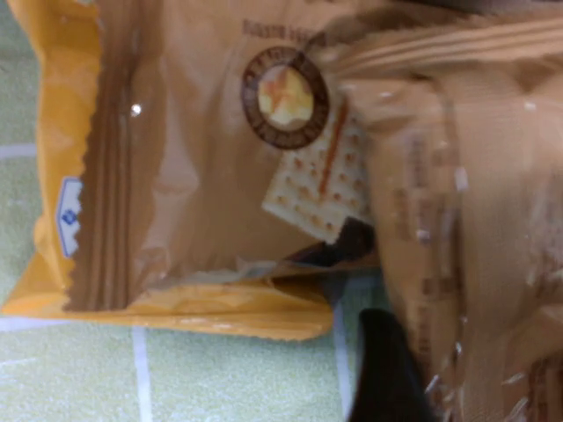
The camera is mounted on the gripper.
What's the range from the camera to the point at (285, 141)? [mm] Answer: 102
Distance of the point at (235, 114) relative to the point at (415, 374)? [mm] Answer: 56
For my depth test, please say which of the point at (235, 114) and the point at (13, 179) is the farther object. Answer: point at (13, 179)
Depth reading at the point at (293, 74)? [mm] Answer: 103
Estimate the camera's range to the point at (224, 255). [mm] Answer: 99
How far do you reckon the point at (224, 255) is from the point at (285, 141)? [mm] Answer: 25
